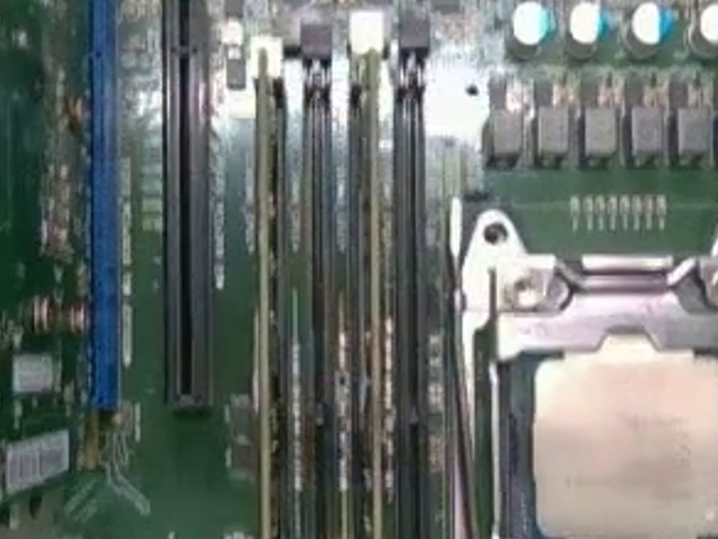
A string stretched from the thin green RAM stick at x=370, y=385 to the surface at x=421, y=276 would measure 2.6 cm.
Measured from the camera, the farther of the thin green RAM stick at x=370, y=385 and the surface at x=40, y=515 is the thin green RAM stick at x=370, y=385.
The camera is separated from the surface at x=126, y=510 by 21.0 cm.
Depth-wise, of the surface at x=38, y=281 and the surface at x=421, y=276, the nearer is the surface at x=38, y=281.
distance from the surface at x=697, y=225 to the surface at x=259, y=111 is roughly 10.0 cm
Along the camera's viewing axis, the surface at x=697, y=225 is 22.0 cm out.
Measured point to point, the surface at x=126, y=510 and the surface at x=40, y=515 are 3.6 cm apart.
